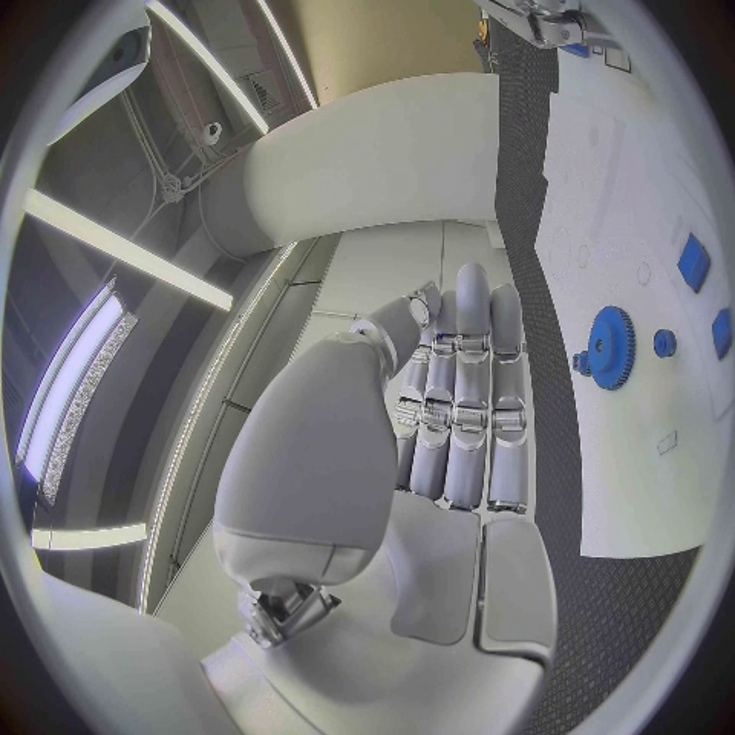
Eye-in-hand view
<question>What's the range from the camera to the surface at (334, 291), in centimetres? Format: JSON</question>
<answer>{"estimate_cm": 146}</answer>
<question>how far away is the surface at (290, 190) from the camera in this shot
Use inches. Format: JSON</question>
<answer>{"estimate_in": 44}</answer>
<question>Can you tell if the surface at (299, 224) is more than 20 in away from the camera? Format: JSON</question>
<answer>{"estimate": true}</answer>
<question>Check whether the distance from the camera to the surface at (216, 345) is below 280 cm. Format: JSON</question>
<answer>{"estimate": true}</answer>
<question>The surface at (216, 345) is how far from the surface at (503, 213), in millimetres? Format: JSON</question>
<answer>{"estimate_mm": 1796}</answer>
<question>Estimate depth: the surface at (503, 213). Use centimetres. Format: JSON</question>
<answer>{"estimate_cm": 56}</answer>
